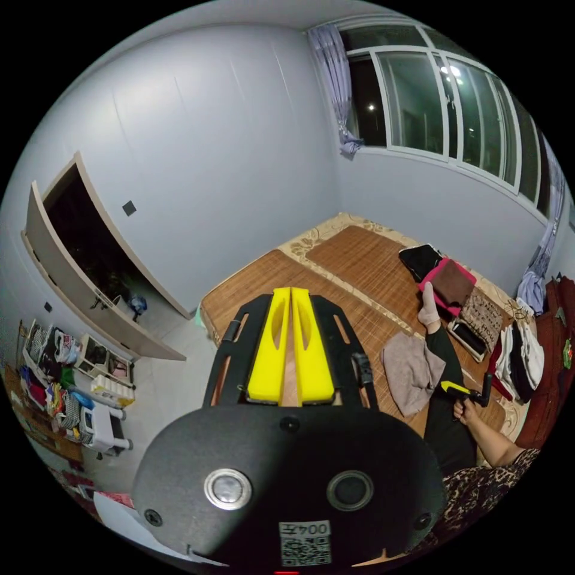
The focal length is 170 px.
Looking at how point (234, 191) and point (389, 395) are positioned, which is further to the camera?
point (234, 191)

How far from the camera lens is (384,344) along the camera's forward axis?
3.143 ft

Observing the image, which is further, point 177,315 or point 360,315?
point 177,315

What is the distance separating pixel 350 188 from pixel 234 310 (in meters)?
3.054

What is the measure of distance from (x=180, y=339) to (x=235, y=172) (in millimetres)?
2523

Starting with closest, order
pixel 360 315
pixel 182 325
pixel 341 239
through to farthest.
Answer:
pixel 360 315 → pixel 341 239 → pixel 182 325

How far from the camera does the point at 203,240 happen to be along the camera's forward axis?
1989mm

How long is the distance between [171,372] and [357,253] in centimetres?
280.6

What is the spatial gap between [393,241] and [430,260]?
0.512 metres

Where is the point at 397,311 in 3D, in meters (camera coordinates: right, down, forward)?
(0.776, 0.138, 1.085)

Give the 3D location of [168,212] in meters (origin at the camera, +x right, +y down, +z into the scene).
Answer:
(-1.420, -0.920, 1.514)

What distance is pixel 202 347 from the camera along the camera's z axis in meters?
2.114

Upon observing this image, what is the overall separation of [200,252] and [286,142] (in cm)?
200.2

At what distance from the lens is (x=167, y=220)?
1.554m

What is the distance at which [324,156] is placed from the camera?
94.07 inches

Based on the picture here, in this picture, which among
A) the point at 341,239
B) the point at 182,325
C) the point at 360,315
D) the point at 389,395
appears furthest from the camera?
the point at 182,325

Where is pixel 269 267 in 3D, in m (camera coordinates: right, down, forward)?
(-0.219, -0.254, 1.672)

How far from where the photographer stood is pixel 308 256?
1.679m

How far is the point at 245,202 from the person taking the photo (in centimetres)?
206.6

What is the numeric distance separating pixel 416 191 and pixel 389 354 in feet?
8.314

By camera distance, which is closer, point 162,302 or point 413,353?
point 413,353

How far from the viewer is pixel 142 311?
9.555ft

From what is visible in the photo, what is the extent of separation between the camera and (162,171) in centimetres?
121.2
